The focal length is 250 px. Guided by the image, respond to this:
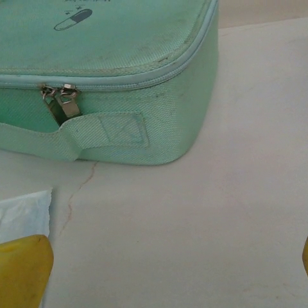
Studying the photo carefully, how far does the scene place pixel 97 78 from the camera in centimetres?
15.3

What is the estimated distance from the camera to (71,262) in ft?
0.562

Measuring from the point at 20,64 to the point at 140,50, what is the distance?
88 millimetres

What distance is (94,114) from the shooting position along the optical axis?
173 mm

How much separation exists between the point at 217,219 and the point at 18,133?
0.504ft

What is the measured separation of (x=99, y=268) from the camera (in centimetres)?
16.5

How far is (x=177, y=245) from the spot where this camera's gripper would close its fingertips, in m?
0.076

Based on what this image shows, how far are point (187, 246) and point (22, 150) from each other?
15.4 cm

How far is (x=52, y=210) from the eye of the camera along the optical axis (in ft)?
0.666

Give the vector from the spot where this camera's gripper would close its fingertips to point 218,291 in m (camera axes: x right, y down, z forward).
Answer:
(0.029, 0.044, 0.048)

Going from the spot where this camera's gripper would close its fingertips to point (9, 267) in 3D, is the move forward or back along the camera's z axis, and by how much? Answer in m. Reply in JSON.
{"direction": "back", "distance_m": 0.018}

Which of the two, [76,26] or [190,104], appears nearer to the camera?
[190,104]

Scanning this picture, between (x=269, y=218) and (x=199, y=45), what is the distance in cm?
12.9

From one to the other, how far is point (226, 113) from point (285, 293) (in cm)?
15.9

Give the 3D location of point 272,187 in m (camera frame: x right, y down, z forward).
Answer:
(0.087, 0.025, 0.178)

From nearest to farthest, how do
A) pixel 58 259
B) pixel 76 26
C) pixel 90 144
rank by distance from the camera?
pixel 58 259 → pixel 90 144 → pixel 76 26

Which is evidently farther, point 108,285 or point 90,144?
point 90,144

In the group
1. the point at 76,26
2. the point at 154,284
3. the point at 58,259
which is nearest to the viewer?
the point at 154,284

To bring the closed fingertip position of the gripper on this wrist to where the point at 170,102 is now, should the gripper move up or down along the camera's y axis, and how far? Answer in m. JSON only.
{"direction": "up", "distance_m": 0.069}

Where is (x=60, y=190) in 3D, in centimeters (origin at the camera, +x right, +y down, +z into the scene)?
(-7.8, 3.1, 21.5)

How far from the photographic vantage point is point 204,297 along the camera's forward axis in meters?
0.141

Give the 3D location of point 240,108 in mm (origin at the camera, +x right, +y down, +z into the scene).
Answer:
(86, -45, 242)

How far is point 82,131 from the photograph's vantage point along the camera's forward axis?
0.185 meters

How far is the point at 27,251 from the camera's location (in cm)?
8.4

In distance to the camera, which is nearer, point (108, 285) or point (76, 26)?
point (108, 285)

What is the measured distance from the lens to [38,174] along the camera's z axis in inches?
9.11

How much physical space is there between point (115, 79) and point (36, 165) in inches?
5.28
